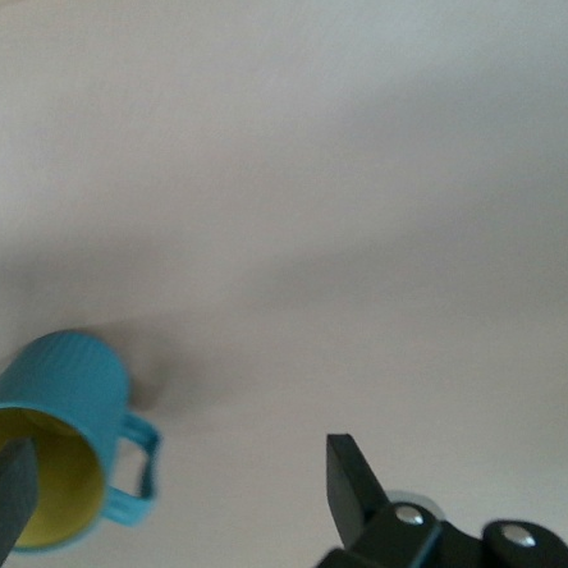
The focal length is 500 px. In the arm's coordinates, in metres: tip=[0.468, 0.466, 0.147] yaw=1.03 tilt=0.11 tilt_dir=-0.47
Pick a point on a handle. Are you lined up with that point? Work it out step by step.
Handle: at (127, 509)
Where the gripper would land: (192, 306)
Error right in the image ~ -0.030 m
Error up in the image ~ -0.072 m
Image right, in the arm's axes = (cos(yaw), sin(yaw)) = (cos(1.03), sin(1.03)) = (0.515, 0.857)
Image up, in the arm's axes = (-sin(yaw), cos(yaw)) = (-0.857, 0.515)
Move = error right * image right + error up * image up = -0.030 * (0.515, 0.857) + (-0.072) * (-0.857, 0.515) = (0.046, -0.063) m
Goal = tip + move = (0.468, 0.466) + (0.046, -0.063) = (0.514, 0.403) m
Length of the move = sqrt(0.046**2 + (-0.063)**2) = 0.078 m
Lined up (within 0.02 m)? 0.078 >= 0.02, so no
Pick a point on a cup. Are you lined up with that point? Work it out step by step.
Cup: at (62, 394)
Where the gripper would land: (192, 306)
Error right in the image ~ -0.058 m
Error up in the image ~ -0.014 m
Image right, in the arm's axes = (cos(yaw), sin(yaw)) = (cos(1.03), sin(1.03)) = (0.515, 0.857)
Image up, in the arm's axes = (-sin(yaw), cos(yaw)) = (-0.857, 0.515)
Move = error right * image right + error up * image up = -0.058 * (0.515, 0.857) + (-0.014) * (-0.857, 0.515) = (-0.018, -0.057) m
Goal = tip + move = (0.468, 0.466) + (-0.018, -0.057) = (0.450, 0.409) m
Length of the move = sqrt((-0.018)**2 + (-0.057)**2) = 0.060 m
Lined up (within 0.02 m)? 0.060 >= 0.02, so no
